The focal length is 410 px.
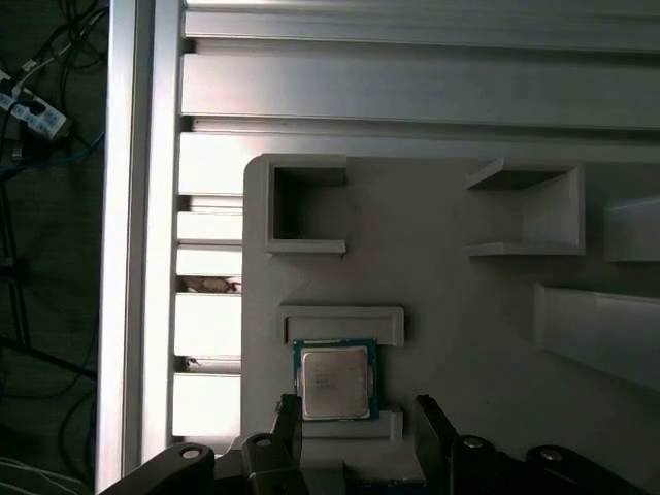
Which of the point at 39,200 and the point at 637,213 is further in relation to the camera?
the point at 39,200

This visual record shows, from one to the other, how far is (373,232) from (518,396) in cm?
10.6

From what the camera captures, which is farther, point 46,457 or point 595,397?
point 46,457

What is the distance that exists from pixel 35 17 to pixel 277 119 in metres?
1.23

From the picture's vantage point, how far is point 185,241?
8.01 inches

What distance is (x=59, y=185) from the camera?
1040 mm

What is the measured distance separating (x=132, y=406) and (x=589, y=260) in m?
0.24

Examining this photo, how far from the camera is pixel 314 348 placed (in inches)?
7.16

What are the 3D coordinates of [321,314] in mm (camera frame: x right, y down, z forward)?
(-4, 28, 185)

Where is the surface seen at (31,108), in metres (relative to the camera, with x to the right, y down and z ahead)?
(-0.749, -0.362, 1.011)

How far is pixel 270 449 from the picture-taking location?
10.4cm

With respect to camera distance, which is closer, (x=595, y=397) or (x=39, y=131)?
(x=595, y=397)

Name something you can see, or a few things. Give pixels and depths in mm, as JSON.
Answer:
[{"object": "grey holder tray", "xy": [465, 341], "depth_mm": 196}, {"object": "cpu", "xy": [334, 382], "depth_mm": 181}]

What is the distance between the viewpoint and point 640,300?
135mm

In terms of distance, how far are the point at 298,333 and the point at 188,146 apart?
10.7cm

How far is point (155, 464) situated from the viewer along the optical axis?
0.319 feet

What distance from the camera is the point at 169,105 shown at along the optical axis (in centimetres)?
20.3

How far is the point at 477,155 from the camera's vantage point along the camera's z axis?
20.5 cm
